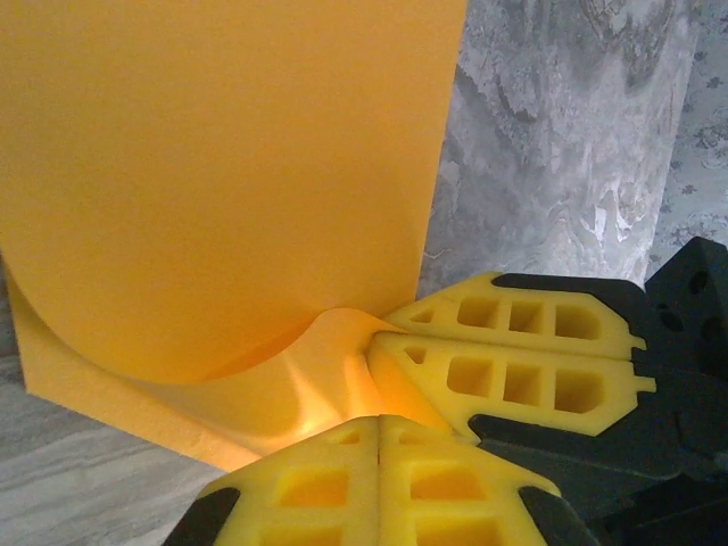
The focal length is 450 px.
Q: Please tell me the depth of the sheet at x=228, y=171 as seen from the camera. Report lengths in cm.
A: 8.2
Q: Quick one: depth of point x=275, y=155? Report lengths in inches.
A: 3.5
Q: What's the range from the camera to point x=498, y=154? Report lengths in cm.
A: 16.4
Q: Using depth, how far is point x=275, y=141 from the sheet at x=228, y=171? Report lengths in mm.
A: 12
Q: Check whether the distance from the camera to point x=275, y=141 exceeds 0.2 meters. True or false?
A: false
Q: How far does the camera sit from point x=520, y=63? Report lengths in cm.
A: 16.0
